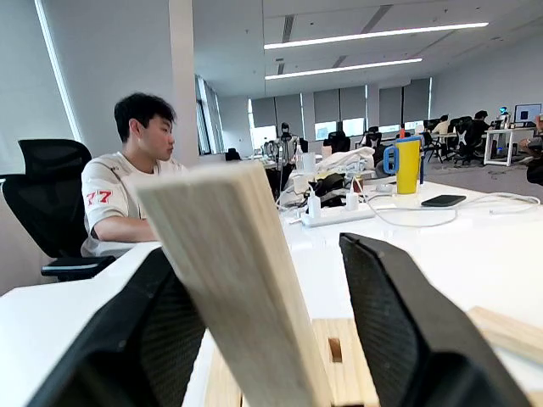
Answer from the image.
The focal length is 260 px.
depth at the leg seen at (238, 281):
6.7 cm.
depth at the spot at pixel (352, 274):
8.4 cm.
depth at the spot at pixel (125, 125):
105.6 cm.
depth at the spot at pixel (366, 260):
7.1 cm.
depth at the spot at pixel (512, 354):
26.1 cm.
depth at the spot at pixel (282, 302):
7.0 cm.
